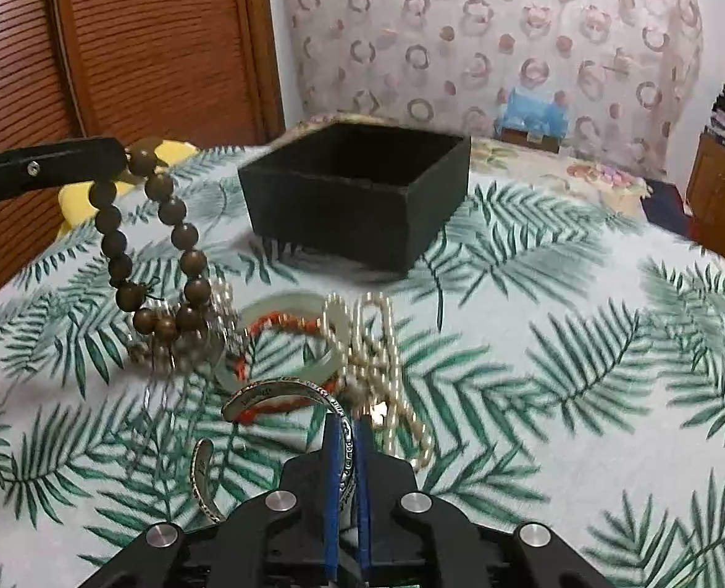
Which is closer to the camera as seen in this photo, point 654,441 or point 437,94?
point 654,441

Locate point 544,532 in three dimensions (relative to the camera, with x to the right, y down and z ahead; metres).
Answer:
(0.039, 0.048, 0.061)

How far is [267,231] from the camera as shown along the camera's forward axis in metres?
0.27

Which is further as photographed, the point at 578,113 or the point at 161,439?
the point at 578,113

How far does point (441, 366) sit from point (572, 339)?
0.08 m

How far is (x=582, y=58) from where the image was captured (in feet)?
4.73

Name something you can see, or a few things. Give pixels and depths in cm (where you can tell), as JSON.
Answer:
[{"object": "pearl strand", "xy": [381, 348]}, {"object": "wooden slatted door", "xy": [133, 28]}, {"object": "silver cuff bracelet", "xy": [282, 389]}, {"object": "leaf-print tablecloth", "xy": [565, 361], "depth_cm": 17.5}, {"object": "red coral bracelet", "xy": [282, 323]}]

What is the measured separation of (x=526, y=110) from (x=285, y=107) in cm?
147.5

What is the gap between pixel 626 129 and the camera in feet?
4.98

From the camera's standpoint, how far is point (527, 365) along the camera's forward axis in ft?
0.57

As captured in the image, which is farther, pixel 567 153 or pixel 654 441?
pixel 567 153

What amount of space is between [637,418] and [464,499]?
0.329 feet

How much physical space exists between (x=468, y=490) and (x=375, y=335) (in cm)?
9.3

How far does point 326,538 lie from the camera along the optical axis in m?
0.07

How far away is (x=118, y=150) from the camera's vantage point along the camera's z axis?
0.13 m

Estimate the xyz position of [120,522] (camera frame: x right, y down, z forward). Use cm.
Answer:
(-10.4, 9.6, 11.7)

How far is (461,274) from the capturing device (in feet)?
0.76

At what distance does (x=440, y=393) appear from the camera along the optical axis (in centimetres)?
16.7
